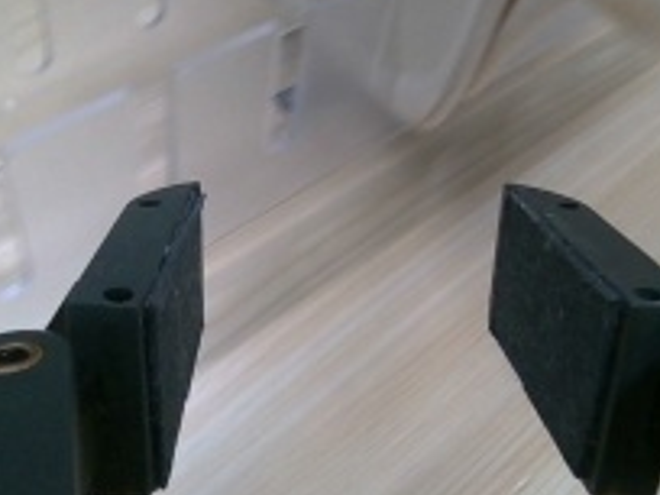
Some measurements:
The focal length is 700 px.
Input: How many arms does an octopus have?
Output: Eight
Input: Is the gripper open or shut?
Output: The gripper is open.
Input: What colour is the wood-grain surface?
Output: The wood-grain surface is light beige.
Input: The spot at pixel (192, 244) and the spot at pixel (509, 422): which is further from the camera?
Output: spot at pixel (509, 422)
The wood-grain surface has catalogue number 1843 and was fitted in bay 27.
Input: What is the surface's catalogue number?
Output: 1843
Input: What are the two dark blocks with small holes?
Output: Gripper fingers
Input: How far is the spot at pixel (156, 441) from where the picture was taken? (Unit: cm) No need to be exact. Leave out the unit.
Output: 8
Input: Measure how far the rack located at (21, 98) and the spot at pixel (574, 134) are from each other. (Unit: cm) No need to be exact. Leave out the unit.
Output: 18
